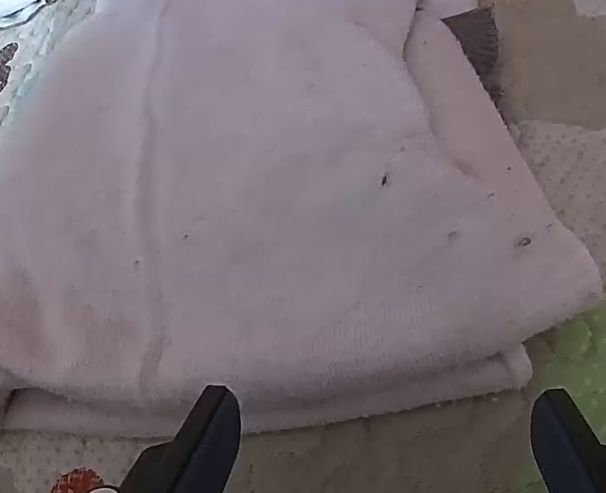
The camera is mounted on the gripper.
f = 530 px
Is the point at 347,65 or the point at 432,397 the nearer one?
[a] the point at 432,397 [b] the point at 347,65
[a] the point at 432,397
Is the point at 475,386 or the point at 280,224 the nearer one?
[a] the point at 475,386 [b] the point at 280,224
[a] the point at 475,386
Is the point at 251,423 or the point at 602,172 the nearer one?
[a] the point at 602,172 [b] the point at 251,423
[b] the point at 251,423
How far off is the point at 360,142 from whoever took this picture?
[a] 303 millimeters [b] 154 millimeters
[b] 154 millimeters
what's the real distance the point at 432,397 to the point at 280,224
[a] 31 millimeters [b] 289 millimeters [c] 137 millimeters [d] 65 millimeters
[d] 65 millimeters
